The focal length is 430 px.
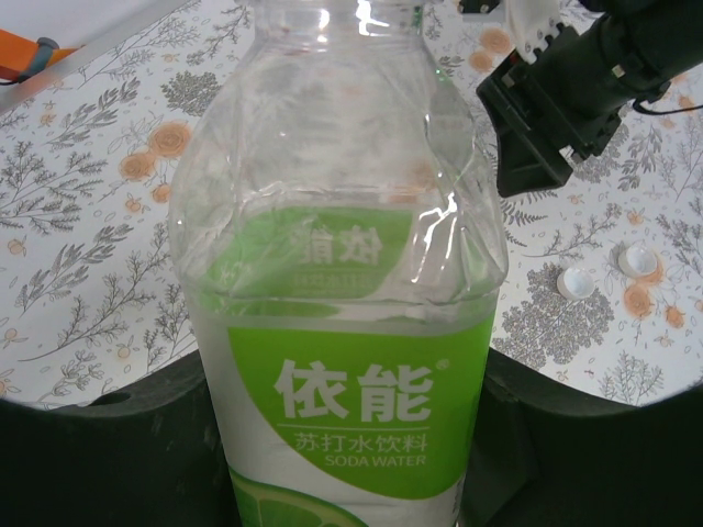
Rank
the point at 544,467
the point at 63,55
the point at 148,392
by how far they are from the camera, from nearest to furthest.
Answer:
the point at 544,467 → the point at 148,392 → the point at 63,55

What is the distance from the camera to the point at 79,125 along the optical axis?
1.345 ft

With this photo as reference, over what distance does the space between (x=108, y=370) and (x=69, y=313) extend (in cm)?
6.0

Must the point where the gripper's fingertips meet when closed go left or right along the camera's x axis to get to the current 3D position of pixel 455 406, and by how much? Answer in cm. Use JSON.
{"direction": "right", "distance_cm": 1.8}

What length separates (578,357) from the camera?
38.9 centimetres

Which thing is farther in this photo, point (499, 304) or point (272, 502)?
point (499, 304)

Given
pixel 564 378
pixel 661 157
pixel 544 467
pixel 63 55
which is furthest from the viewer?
pixel 661 157

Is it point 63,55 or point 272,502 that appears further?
point 63,55

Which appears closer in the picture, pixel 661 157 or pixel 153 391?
pixel 153 391

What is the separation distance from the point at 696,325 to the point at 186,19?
614mm

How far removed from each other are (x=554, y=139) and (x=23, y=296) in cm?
44.2

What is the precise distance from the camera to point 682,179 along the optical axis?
0.471 metres

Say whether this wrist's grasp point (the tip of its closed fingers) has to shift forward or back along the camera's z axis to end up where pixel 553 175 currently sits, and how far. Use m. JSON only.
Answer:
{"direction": "forward", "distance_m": 0.182}

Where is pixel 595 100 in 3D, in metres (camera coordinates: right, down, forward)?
(0.170, -0.112, 0.292)

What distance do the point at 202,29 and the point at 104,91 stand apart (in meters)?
0.126

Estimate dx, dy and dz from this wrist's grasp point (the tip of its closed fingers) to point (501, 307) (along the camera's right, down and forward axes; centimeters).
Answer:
(14.1, 2.1, 24.7)

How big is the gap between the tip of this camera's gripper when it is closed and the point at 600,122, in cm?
27.8

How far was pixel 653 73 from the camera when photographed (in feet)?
0.866

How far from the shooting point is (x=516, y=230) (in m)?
0.426

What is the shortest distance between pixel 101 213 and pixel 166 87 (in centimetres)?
14.9

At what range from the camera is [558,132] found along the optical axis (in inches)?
12.45

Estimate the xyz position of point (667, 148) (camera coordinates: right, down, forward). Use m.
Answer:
(0.363, -0.131, 0.483)

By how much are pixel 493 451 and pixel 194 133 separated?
1.318ft

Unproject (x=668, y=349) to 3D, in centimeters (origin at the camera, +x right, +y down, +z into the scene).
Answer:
(30.3, 8.0, 40.1)

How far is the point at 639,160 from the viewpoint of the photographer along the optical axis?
473mm

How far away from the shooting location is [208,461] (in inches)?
3.28

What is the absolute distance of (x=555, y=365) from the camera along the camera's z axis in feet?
1.261
